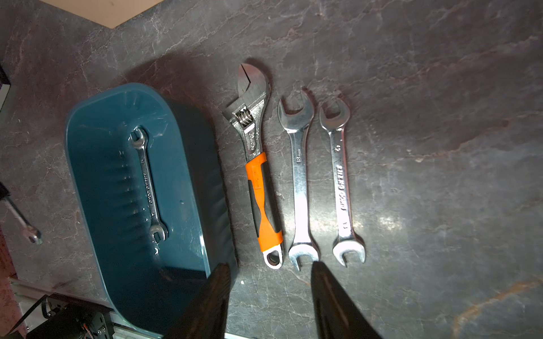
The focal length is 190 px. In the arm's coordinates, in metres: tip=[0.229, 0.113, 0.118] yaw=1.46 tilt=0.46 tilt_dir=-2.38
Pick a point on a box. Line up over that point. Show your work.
Box: pixel (190, 176)
Where the gripper would land: (307, 202)
Error right in the picture ~ -0.087 m
Error up in the picture ~ 0.031 m
Picture right, in the arm's axes = (cos(yaw), sin(yaw)) = (cos(1.46), sin(1.46)) = (0.111, 0.994)
Picture up, in the arm's axes = (-sin(yaw), cos(yaw)) = (-0.994, 0.111)
Move = error right * picture right + error up * picture up = -0.087 * (0.111, 0.994) + 0.031 * (-0.994, 0.111) = (-0.040, -0.083) m
New position = tip + move = (0.229, 0.113) + (-0.040, -0.083) = (0.189, 0.030) m
Length of the move = sqrt((-0.040)**2 + (-0.083)**2) = 0.092 m
Lined up already (within 0.02 m)? 0.092 >= 0.02, so no
